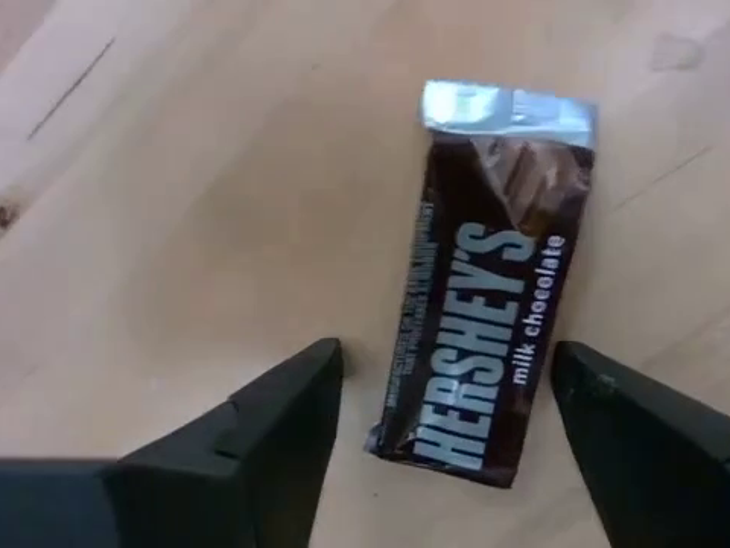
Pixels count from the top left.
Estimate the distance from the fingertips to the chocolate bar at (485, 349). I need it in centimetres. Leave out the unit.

1.7

